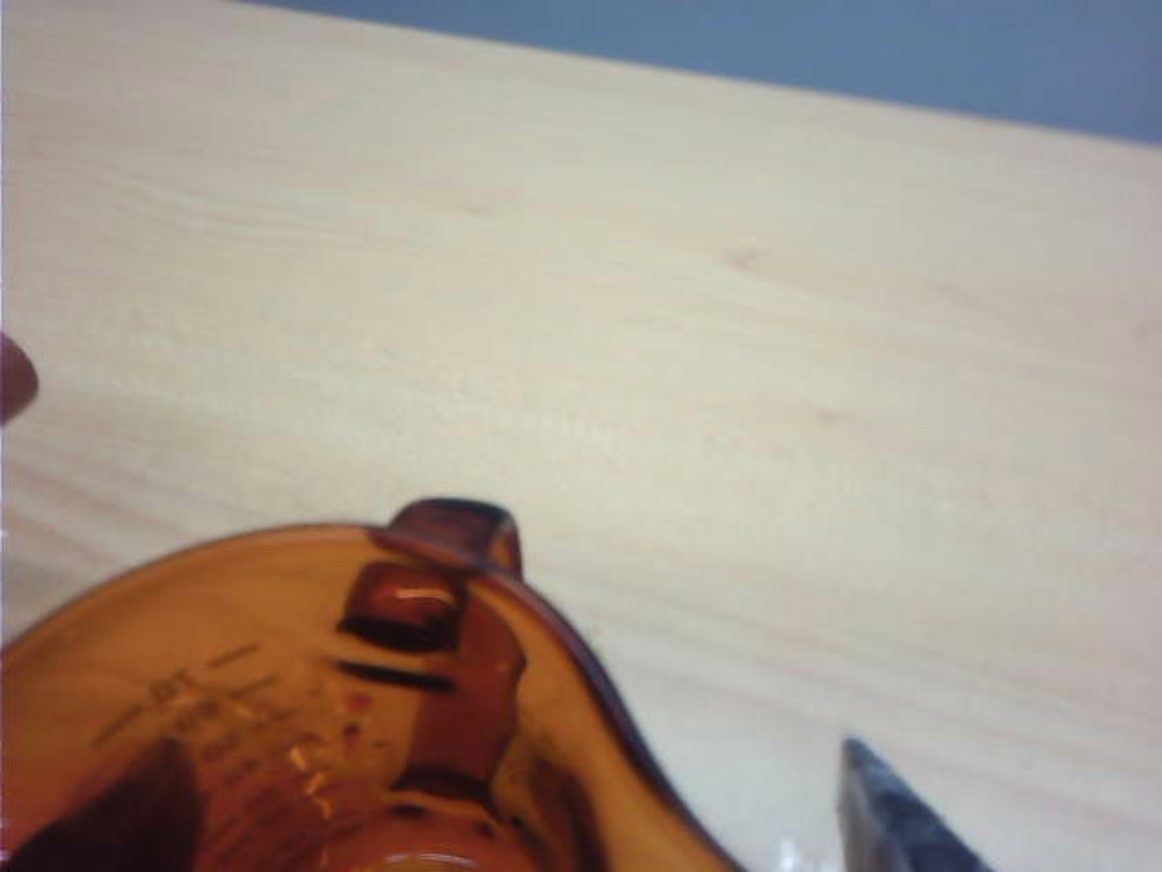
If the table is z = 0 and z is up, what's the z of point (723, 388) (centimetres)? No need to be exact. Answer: 0 cm
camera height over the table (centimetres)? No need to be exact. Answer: 13 cm
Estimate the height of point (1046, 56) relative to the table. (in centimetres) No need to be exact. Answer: 3 cm
